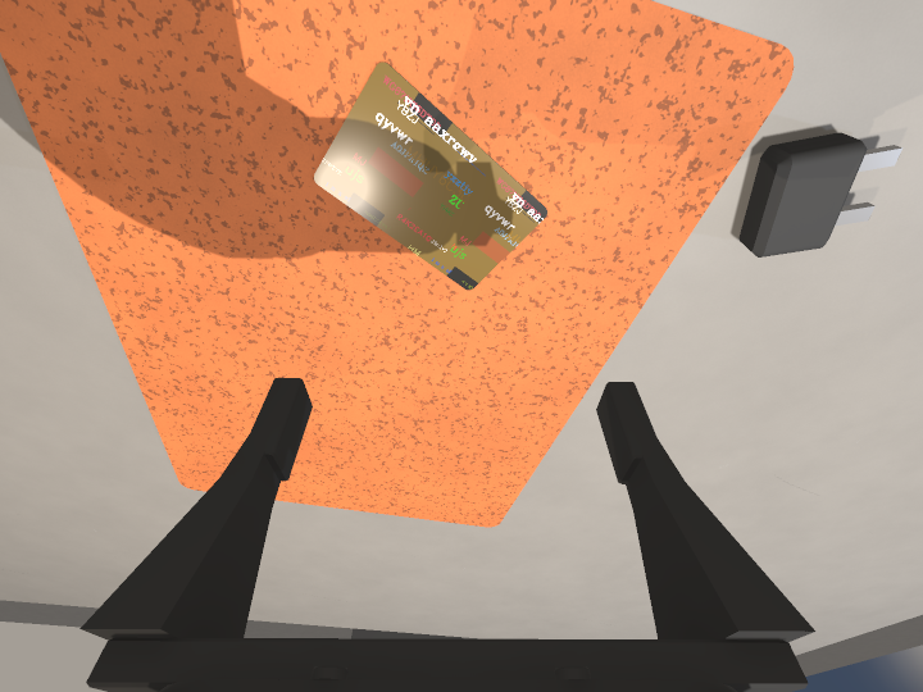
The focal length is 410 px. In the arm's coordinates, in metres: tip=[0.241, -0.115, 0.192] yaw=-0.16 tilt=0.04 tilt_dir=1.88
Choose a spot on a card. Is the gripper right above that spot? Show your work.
Card: pixel (426, 181)
Where the gripper would land: (461, 239)
Error right in the picture ~ -0.014 m
Error up in the picture ~ 0.026 m
Picture right, in the arm's axes = (cos(yaw), sin(yaw)) = (cos(-0.16), sin(-0.16)) = (0.987, -0.159)
Picture up, in the arm's axes = (-sin(yaw), cos(yaw)) = (0.159, 0.987)
Move = error right * picture right + error up * picture up = -0.014 * (0.987, -0.159) + 0.026 * (0.159, 0.987) = (-0.010, 0.028) m
Target = tip + move = (0.241, -0.115) + (-0.010, 0.028) = (0.231, -0.087) m
Distance to move = sqrt((-0.010)**2 + 0.028**2) = 0.030 m
Lined up (within 0.02 m)? 0.030 >= 0.02, so no
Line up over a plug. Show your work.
Plug: pixel (808, 192)
Where the gripper would land: (461, 239)
Error right in the picture ~ 0.131 m
Error up in the picture ~ 0.030 m
Picture right, in the arm's axes = (cos(yaw), sin(yaw)) = (cos(-0.16), sin(-0.16)) = (0.987, -0.159)
Picture up, in the arm's axes = (-sin(yaw), cos(yaw)) = (0.159, 0.987)
Move = error right * picture right + error up * picture up = 0.131 * (0.987, -0.159) + 0.030 * (0.159, 0.987) = (0.134, 0.009) m
Target = tip + move = (0.241, -0.115) + (0.134, 0.009) = (0.375, -0.106) m
Distance to move = sqrt(0.134**2 + 0.009**2) = 0.134 m
Lined up before moving (within 0.02 m)? 0.134 >= 0.02, so no
